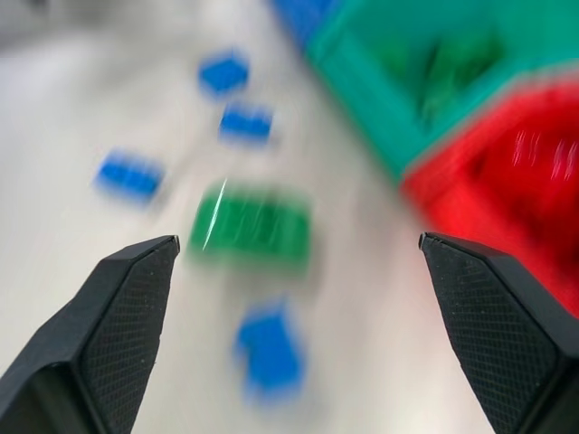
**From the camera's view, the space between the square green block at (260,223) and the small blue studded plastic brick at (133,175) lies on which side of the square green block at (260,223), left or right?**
left

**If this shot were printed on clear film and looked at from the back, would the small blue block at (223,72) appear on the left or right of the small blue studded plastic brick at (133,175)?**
left

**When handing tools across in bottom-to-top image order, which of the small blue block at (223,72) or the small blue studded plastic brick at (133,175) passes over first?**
the small blue studded plastic brick

